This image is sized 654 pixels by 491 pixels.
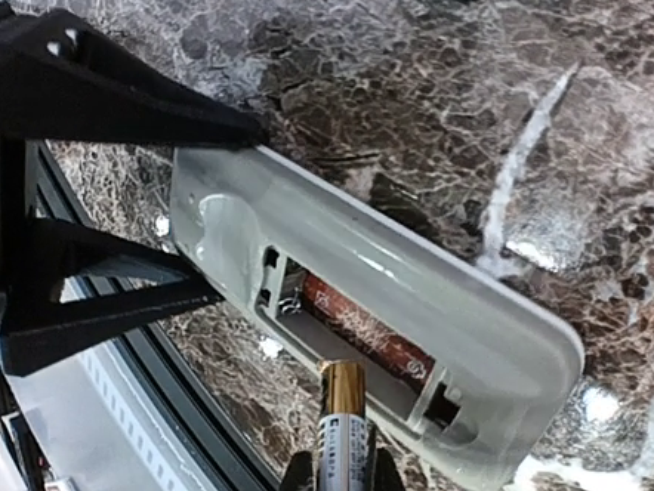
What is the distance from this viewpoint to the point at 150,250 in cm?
17.4

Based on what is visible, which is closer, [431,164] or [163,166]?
[431,164]

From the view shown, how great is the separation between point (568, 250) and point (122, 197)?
7.65 inches

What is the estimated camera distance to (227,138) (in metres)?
0.131

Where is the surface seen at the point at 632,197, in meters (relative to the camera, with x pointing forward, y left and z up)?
(0.087, -0.060, 0.009)

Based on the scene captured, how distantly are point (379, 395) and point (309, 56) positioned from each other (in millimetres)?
90

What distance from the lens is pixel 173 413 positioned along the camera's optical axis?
24.6cm

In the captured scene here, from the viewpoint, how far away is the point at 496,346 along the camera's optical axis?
96 millimetres

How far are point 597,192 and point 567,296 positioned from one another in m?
0.024

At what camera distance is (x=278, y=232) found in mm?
127

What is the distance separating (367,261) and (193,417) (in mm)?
160

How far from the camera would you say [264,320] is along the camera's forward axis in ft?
0.446

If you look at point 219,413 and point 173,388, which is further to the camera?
point 173,388

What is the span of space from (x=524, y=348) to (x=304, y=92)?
3.49 inches

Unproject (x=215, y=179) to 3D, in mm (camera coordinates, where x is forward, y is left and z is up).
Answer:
(140, 32, 18)

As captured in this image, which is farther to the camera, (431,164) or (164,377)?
(164,377)

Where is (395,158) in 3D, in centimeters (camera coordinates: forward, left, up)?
(12.2, -1.7, 2.1)

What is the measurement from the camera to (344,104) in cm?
12.8

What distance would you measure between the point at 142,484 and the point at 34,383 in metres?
0.245

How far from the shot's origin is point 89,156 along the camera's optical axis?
0.242 metres

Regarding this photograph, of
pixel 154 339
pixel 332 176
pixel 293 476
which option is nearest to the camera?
pixel 293 476

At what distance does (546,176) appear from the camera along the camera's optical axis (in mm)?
98

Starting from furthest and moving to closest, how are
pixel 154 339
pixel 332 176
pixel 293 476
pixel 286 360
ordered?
pixel 154 339
pixel 286 360
pixel 332 176
pixel 293 476
